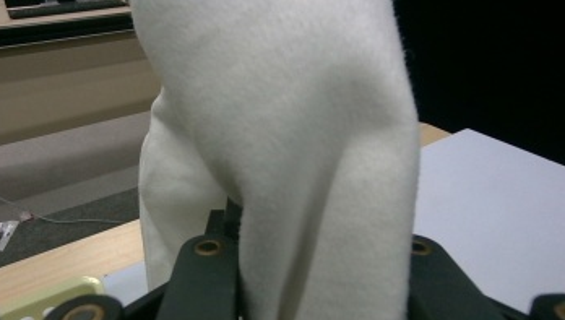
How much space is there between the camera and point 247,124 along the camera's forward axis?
6.2 cm

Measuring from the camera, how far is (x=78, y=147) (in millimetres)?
1991

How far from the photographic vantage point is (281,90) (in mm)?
61

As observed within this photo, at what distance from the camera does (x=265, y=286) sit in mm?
70

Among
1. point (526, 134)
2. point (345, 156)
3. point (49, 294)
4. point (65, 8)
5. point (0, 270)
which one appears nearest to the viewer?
point (345, 156)

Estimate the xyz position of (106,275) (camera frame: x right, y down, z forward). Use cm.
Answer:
(-18.3, 12.0, 35.1)

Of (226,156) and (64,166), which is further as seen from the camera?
(64,166)

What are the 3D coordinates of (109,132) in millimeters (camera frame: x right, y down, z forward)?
(-1081, -172, 2139)

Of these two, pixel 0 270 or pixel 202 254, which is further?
pixel 0 270

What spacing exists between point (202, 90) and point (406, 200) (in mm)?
41

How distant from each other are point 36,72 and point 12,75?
78 mm

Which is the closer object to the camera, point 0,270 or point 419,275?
point 419,275

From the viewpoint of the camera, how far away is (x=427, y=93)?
125.3cm

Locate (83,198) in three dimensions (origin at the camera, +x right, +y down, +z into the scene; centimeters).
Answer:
(-92.0, 18.0, 156.7)

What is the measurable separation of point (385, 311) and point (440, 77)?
127.2 centimetres

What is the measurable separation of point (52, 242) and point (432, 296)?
160.1cm

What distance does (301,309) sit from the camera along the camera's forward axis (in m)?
0.07

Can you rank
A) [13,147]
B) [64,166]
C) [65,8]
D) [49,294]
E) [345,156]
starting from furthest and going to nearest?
1. [13,147]
2. [64,166]
3. [65,8]
4. [49,294]
5. [345,156]

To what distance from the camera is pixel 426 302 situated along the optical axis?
62mm

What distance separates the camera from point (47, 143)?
2.01m

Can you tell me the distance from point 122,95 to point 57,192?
23.04 inches

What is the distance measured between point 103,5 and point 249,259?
1573 millimetres

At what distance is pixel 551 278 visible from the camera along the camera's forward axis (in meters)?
0.35
